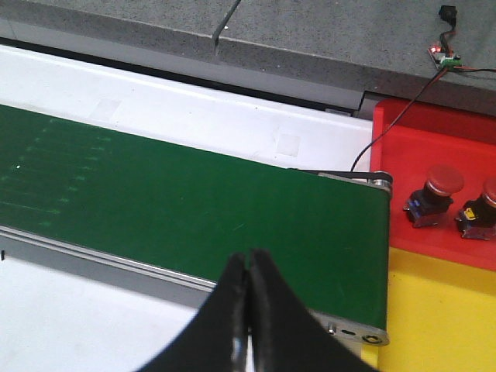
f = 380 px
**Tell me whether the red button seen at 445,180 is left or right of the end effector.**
Right.

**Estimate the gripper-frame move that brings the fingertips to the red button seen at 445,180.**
0.209 m to the right, 0.073 m down and 0.276 m forward.

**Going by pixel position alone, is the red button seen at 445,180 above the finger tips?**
Yes.

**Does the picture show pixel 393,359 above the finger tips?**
No.

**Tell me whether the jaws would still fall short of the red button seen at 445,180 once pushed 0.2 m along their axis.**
Yes.

